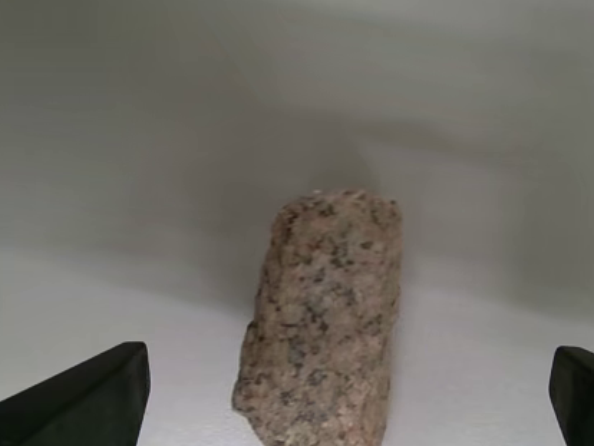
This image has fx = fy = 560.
The depth of the spot at pixel (531,340) is 13.4 cm.
Between the spot at pixel (89,231) and the spot at pixel (296,0), the distance is 7.8 cm.
Looking through the camera, the spot at pixel (296,0) is about 14.1 cm away.
The camera is separated from the spot at pixel (89,231) by 14.8 cm.
Between the spot at pixel (205,16) and the spot at pixel (340,339), the greater distance from the camera belongs to the spot at pixel (205,16).
The spot at pixel (434,56) lies at roughly 13.7 cm from the camera.
The distance from the camera to the spot at pixel (522,105) is 13.5 cm.
The segment joining the spot at pixel (531,340) and the spot at pixel (340,339) has a length of 5.6 cm.
